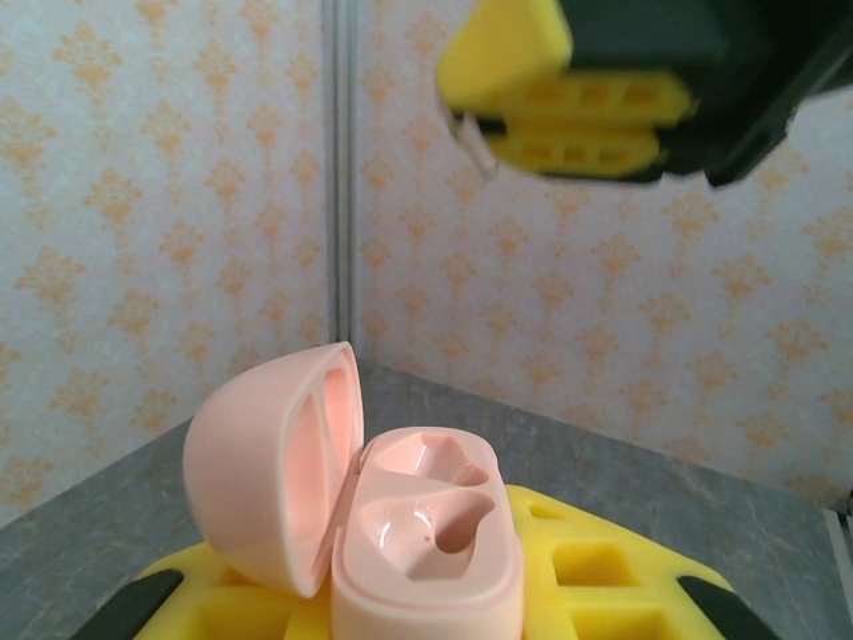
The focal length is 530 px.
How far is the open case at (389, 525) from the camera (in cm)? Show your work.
Physical size ≈ 4.1 cm
Endpoints: (209, 400), (521, 617)
Size in pixels = √((521 − 209)² + (617 − 400)²) = 380 px
Depth = focal length × physical size / size in pixels = 530 × 4.1 / 380 = 5.7 cm
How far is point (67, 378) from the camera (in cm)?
51.5
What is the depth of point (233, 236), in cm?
66.2
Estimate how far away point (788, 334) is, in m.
0.595
